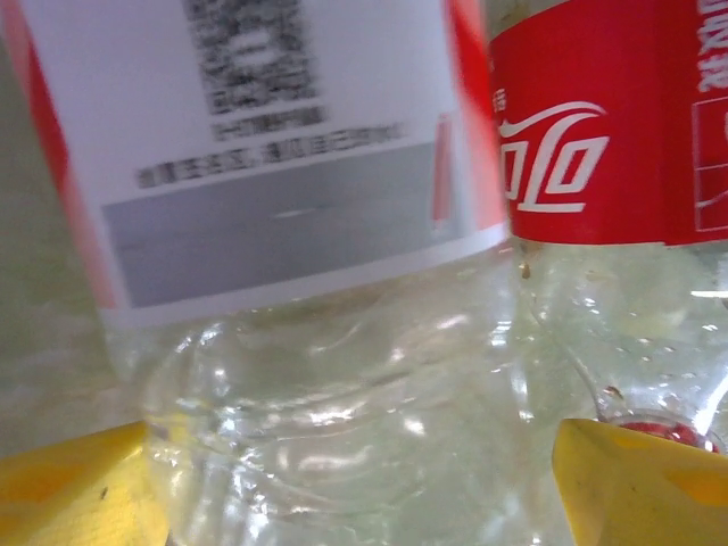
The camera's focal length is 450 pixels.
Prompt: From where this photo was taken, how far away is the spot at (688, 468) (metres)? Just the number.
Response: 0.070

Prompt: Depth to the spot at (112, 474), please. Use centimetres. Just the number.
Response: 6.8

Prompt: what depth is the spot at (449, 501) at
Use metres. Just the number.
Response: 0.139

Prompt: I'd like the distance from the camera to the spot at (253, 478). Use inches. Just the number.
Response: 4.5

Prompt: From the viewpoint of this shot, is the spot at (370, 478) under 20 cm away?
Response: Yes.

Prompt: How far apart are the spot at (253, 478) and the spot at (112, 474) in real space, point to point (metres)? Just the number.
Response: 0.052

